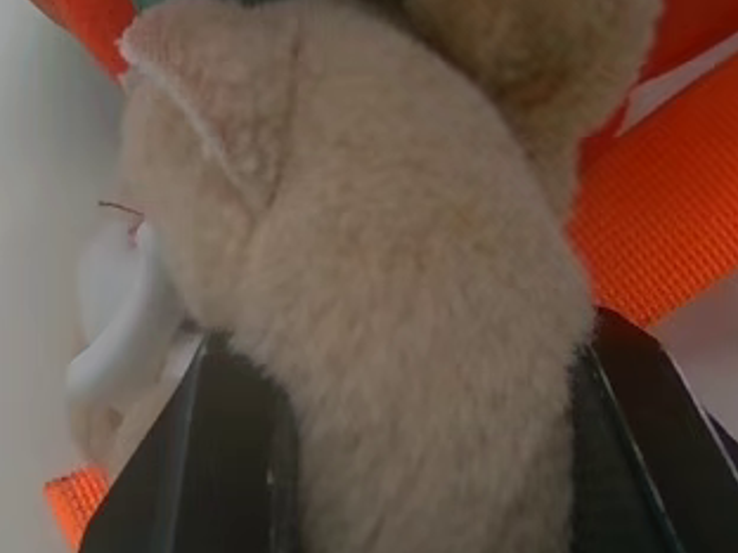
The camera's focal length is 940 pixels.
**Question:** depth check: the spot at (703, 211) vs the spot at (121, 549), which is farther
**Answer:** spot at (703, 211)

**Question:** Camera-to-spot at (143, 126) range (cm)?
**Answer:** 8.6

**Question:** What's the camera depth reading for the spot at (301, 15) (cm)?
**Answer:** 8.8

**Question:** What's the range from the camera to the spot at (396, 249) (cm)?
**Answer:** 7.3

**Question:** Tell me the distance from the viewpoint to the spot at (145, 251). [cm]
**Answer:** 9.4

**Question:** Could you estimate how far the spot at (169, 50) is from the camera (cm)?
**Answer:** 8.3

